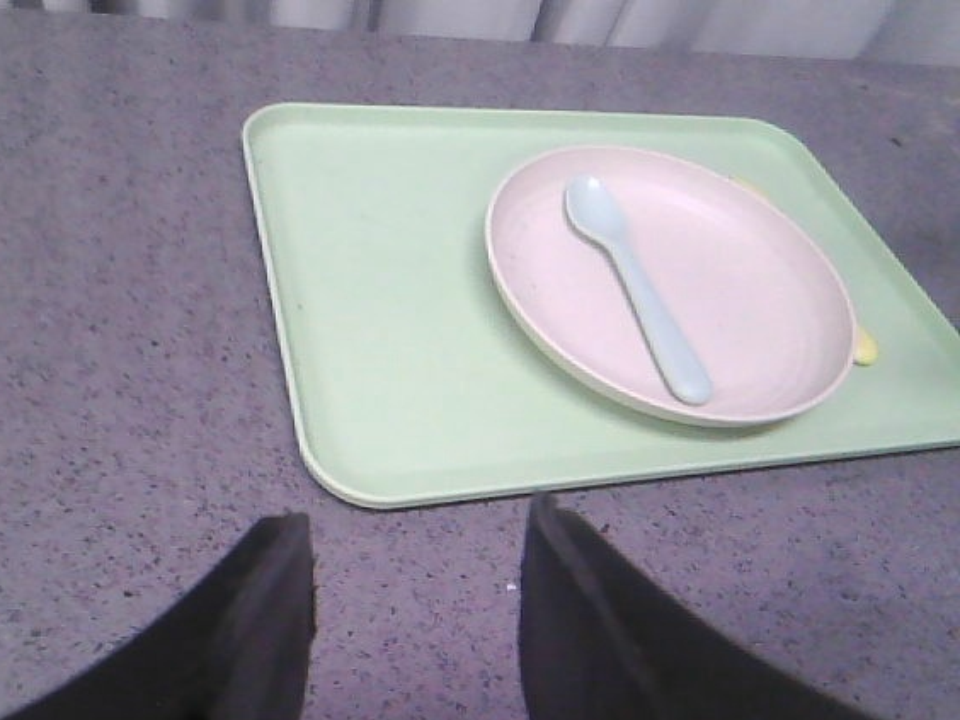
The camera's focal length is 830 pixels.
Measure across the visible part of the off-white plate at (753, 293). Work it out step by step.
Real span ≈ 19.4 cm
Opposite edges: (492, 199), (844, 375)
Span in the image = √((844 - 492)² + (375 - 199)²) = 394 px
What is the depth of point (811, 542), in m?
0.375
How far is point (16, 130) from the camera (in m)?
0.447
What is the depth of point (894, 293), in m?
0.498
